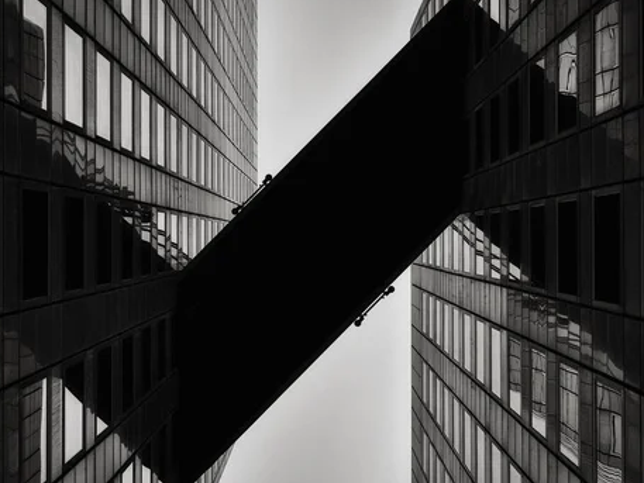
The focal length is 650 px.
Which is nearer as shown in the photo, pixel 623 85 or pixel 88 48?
pixel 623 85

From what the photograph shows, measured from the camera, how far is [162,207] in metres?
30.3

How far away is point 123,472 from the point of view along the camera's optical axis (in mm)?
23925

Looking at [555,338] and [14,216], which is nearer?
[14,216]

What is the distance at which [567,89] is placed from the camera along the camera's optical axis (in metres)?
19.0

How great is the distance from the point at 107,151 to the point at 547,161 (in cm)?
1469

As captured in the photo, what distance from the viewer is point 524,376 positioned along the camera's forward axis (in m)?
24.0

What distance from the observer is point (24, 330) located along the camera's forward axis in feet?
52.6

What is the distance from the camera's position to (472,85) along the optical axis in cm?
3020

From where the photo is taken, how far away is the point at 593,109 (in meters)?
17.2

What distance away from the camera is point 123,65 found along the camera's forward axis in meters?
24.4

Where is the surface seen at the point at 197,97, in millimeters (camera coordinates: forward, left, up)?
(39374, 7486, 8684)

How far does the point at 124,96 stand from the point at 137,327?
898 centimetres

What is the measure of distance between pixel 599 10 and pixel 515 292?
1096 centimetres

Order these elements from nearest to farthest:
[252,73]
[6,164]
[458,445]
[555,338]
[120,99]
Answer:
1. [6,164]
2. [555,338]
3. [120,99]
4. [458,445]
5. [252,73]

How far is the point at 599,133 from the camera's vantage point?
660 inches

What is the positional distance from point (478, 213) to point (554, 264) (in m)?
9.58

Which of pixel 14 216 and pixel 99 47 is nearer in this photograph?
pixel 14 216

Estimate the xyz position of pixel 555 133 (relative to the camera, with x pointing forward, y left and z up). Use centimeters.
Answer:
(1964, -706, 327)

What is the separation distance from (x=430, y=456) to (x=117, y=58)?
3281 cm

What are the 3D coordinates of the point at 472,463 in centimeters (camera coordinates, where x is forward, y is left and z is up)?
(3219, -745, -1099)

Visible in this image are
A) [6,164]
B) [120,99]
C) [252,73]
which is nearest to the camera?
[6,164]

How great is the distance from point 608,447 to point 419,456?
33026 millimetres
